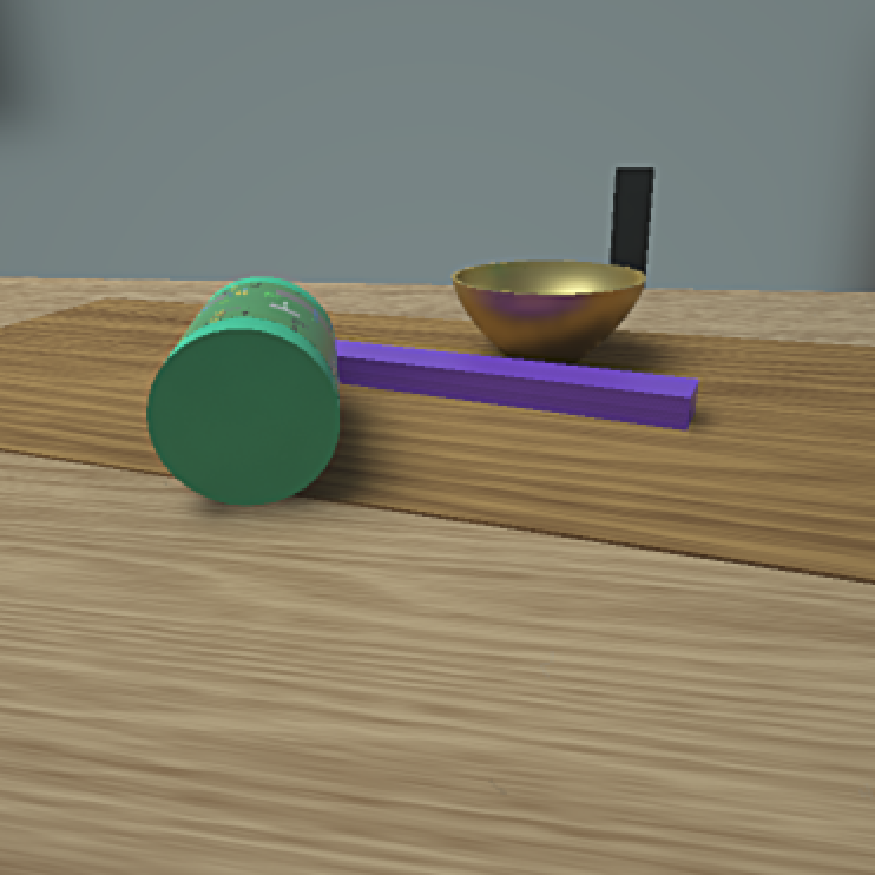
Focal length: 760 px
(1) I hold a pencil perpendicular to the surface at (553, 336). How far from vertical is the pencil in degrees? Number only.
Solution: 53
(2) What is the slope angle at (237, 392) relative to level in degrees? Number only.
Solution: 90
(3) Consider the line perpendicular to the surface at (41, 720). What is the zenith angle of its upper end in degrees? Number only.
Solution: 0
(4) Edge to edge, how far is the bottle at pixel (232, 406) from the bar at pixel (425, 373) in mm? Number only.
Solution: 9
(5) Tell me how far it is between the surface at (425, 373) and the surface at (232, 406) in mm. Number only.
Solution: 127
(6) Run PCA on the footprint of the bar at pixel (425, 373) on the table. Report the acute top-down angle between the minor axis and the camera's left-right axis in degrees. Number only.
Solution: 65
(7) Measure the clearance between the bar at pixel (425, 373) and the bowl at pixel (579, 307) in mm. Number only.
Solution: 19
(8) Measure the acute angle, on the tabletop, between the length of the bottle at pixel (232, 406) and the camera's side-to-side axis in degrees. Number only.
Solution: 82
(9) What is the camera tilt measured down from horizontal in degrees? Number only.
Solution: 22
